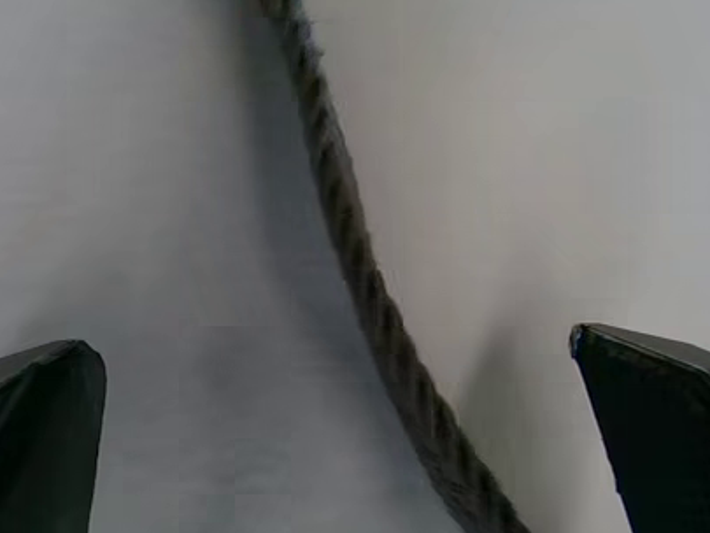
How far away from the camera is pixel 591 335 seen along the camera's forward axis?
0.099 meters

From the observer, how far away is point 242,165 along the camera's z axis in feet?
0.367

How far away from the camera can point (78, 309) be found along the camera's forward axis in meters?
0.106

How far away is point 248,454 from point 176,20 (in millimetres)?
72

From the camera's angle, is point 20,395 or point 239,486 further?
point 239,486

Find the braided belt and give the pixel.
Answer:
(365,293)

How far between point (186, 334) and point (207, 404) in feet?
0.038

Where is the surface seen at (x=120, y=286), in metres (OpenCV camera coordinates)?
(-0.038, 0.003, 0.107)

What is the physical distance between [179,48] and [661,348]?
0.085m

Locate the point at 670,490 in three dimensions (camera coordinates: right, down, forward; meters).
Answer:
(0.035, 0.025, 0.080)

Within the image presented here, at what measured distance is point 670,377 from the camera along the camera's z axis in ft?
0.260

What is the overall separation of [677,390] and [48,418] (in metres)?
0.069

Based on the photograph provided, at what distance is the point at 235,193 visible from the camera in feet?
0.365

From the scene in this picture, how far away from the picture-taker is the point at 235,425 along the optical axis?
0.106 metres

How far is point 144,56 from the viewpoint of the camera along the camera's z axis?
0.373ft

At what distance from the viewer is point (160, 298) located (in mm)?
108
